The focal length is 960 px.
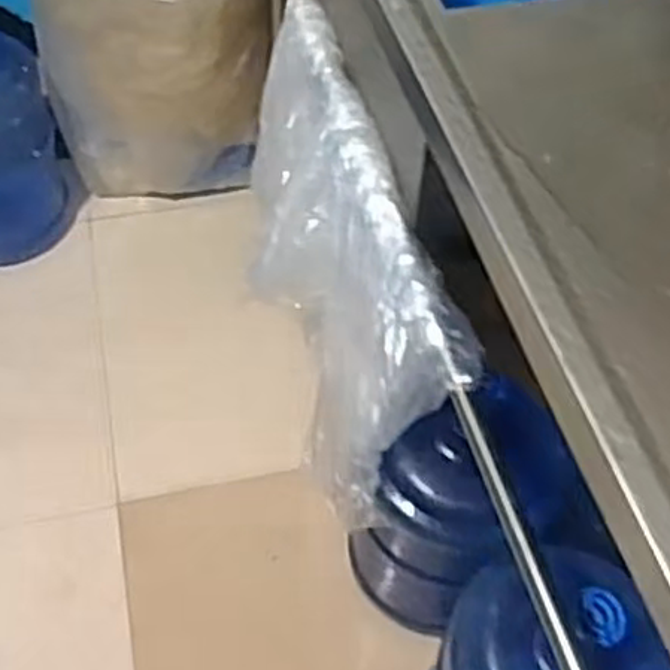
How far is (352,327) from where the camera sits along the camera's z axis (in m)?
1.168

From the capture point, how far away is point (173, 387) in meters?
1.697

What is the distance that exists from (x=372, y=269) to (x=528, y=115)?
26.3 cm

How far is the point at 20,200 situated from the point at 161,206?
0.320 metres

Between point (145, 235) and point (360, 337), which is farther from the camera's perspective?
point (145, 235)

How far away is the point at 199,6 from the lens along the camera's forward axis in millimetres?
1429

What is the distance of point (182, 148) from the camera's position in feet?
5.602

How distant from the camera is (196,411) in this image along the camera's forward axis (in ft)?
5.581

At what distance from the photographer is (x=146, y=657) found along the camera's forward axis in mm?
1431

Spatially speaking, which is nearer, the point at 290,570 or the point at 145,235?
the point at 290,570

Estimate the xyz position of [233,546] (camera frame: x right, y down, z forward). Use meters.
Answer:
(-0.164, 0.341, 1.577)

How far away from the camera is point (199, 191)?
1.832m

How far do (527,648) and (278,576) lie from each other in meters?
0.623

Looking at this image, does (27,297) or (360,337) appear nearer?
(360,337)

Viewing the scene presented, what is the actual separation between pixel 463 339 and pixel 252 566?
27.99 inches

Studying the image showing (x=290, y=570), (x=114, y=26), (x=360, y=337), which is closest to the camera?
(x=360, y=337)

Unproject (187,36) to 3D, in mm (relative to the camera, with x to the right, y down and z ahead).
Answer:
(-230, -465, 1464)

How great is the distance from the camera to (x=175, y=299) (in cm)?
174.1

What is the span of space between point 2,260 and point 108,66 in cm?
46.4

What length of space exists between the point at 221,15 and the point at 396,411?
0.737m

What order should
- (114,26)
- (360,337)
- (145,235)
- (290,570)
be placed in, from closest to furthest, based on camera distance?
(360,337), (114,26), (290,570), (145,235)

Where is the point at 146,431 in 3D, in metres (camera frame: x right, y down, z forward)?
(-0.318, 0.163, 1.639)

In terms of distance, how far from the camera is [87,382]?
166.9 centimetres
